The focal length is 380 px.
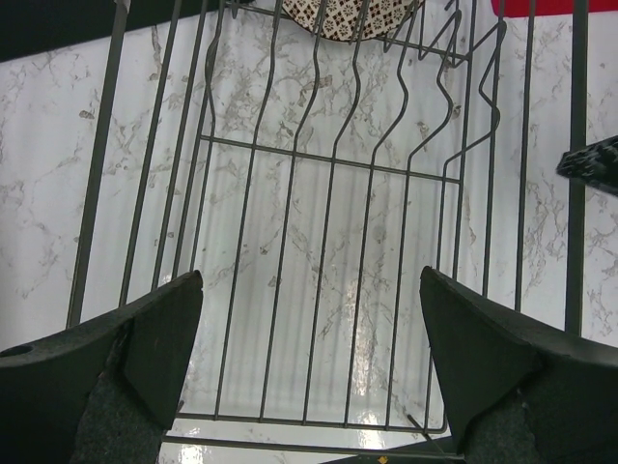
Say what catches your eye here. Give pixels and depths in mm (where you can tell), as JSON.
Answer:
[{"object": "bare rack wires", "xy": [328, 159]}, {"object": "bowl", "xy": [348, 14], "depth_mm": 293}]

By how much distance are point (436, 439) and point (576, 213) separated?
20.2 centimetres

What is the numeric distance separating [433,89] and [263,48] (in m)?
0.151

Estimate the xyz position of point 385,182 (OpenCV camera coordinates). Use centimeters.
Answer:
(5.9, -4.3, 31.6)

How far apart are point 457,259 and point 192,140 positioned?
23.5cm

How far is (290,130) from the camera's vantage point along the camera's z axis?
1.007 ft

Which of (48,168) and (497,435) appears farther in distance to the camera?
(48,168)

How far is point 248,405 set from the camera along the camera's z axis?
0.279 m

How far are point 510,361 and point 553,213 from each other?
0.315 meters

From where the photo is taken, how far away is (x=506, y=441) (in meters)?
0.083

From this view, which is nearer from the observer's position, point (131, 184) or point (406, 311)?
point (131, 184)

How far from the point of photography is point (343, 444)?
0.941 ft

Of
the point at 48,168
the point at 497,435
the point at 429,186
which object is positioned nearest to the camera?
the point at 497,435

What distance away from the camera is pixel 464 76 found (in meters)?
0.340

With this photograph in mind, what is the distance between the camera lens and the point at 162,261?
28.0cm

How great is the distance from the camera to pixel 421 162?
1.060ft

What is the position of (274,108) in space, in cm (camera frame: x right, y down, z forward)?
(-3.2, -10.1, 30.7)

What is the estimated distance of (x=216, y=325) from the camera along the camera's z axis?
0.281 meters
